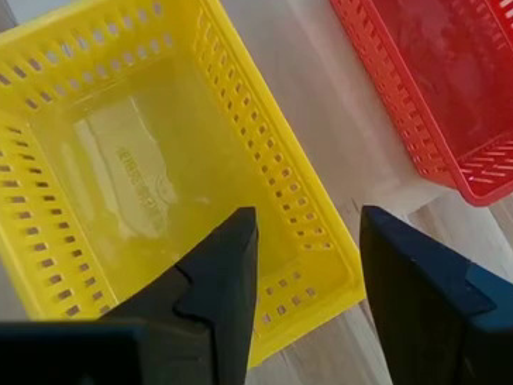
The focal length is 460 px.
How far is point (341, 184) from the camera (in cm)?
24.4
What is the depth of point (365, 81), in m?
0.254
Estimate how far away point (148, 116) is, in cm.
23.4
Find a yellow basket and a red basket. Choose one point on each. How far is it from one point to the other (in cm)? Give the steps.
Yellow basket: pixel (116, 130), depth ~ 23.1 cm
Red basket: pixel (498, 50), depth ~ 26.6 cm
Gap across the image ~ 21.6 cm
Depth gap = 26.6 - 23.1 = 3.5 cm
Distance = sqrt(gap across the image**2 + depth gap**2) = sqrt(21.6**2 + 3.5**2) = 21.9 cm
